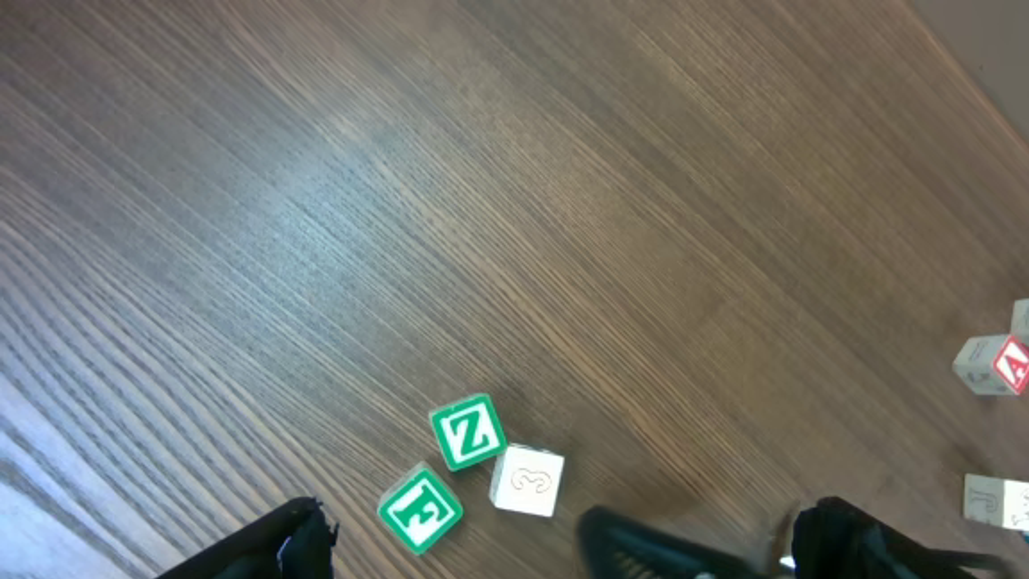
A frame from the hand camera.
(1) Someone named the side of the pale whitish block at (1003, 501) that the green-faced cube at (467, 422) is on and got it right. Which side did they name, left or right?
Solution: left
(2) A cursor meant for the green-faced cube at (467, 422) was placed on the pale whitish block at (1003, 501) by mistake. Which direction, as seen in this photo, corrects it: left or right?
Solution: left
